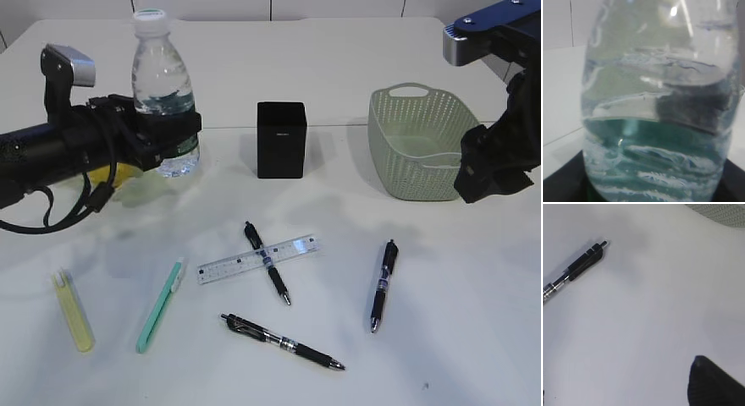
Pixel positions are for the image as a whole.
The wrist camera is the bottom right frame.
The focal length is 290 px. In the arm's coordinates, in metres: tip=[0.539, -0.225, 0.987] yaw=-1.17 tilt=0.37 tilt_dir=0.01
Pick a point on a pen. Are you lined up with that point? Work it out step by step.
Pen: pixel (554, 286)
Spot straight below the gripper: (584, 312)
Error right in the picture ~ -0.031 m
Error up in the picture ~ 0.029 m
Picture right, in the arm's axes = (cos(yaw), sin(yaw)) = (cos(-1.17), sin(-1.17)) = (0.390, -0.921)
Picture up, in the arm's axes = (-sin(yaw), cos(yaw)) = (0.921, 0.390)
Move = error right * picture right + error up * picture up = -0.031 * (0.390, -0.921) + 0.029 * (0.921, 0.390) = (0.015, 0.040) m
New position = tip + move = (0.539, -0.225) + (0.015, 0.040) = (0.554, -0.185) m
Distance to move = sqrt(0.015**2 + 0.040**2) = 0.043 m
Lined up (within 0.02 m)? 0.043 >= 0.02, so no
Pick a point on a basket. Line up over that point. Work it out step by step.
Basket: pixel (710, 205)
Spot straight below the gripper: (584, 312)
Error right in the picture ~ 0.127 m
Error up in the picture ~ 0.111 m
Picture right, in the arm's axes = (cos(yaw), sin(yaw)) = (cos(-1.17), sin(-1.17)) = (0.390, -0.921)
Picture up, in the arm's axes = (-sin(yaw), cos(yaw)) = (0.921, 0.390)
Move = error right * picture right + error up * picture up = 0.127 * (0.390, -0.921) + 0.111 * (0.921, 0.390) = (0.152, -0.074) m
New position = tip + move = (0.539, -0.225) + (0.152, -0.074) = (0.691, -0.299) m
Distance to move = sqrt(0.152**2 + (-0.074)**2) = 0.169 m
Lined up already (within 0.02 m)? 0.169 >= 0.02, so no
